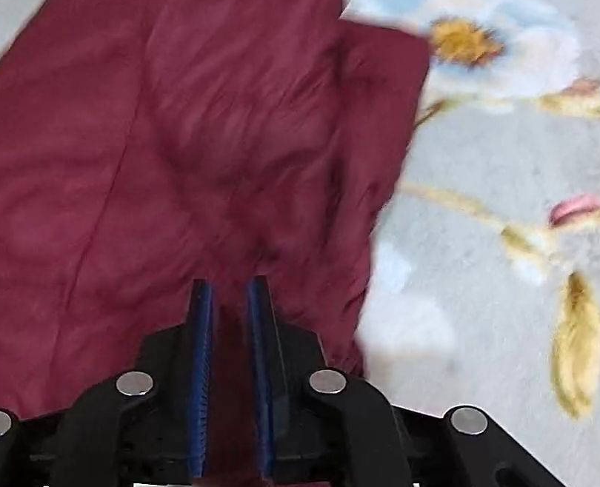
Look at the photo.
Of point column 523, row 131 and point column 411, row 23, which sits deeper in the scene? point column 411, row 23
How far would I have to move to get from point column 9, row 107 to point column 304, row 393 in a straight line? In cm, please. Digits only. 21.1
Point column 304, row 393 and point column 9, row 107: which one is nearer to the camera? point column 304, row 393
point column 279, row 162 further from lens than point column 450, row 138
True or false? False.
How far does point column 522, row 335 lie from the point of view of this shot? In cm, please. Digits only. 18.5
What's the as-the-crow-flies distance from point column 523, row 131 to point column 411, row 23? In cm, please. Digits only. 11.6
